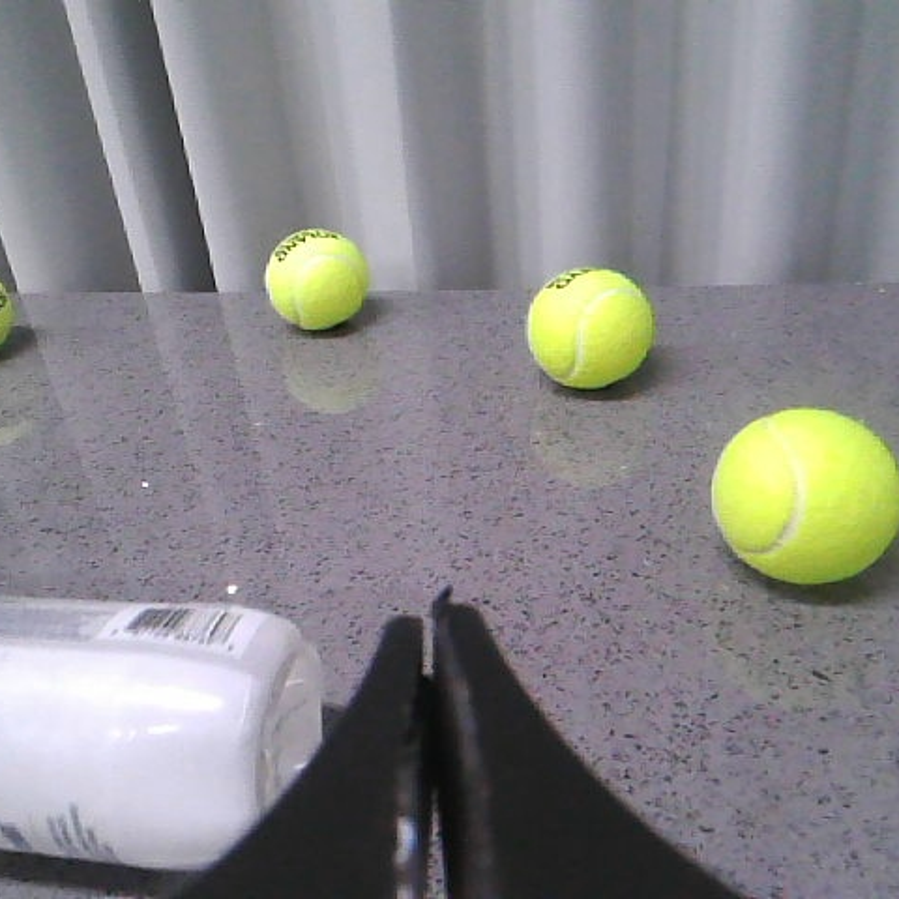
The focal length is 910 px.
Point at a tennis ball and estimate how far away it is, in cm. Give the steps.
Location: (808, 491)
Endpoints: (809, 409), (809, 583)
Span in the image = 583 - 409 = 174 px
Real span: about 6.4 cm
Depth = focal length * real span / span in the image = 910 * 6.4 / 174 = 33.5 cm
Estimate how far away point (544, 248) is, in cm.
65.3
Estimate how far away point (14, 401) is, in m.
0.574
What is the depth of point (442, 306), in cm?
63.4
